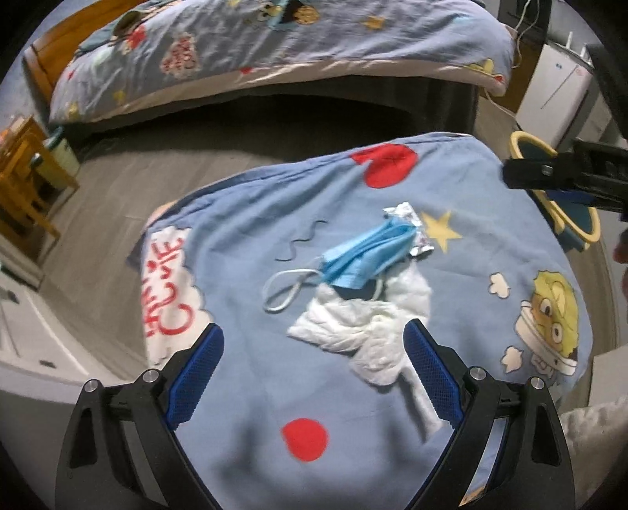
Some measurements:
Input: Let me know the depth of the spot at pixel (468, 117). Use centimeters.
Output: In this image, the depth of the spot at pixel (468, 117) is roughly 42.7 cm.
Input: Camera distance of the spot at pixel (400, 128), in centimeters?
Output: The estimated depth of the spot at pixel (400, 128) from the camera is 67.0 cm.
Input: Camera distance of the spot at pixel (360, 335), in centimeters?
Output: Seen from the camera, the spot at pixel (360, 335) lies at a depth of 16.7 cm.
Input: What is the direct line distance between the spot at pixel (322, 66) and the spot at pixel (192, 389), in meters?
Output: From the spot at pixel (322, 66) to the spot at pixel (192, 389) it is 0.561 m.
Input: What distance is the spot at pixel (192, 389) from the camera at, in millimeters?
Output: The spot at pixel (192, 389) sits 74 mm from the camera.
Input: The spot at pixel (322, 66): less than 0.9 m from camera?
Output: yes
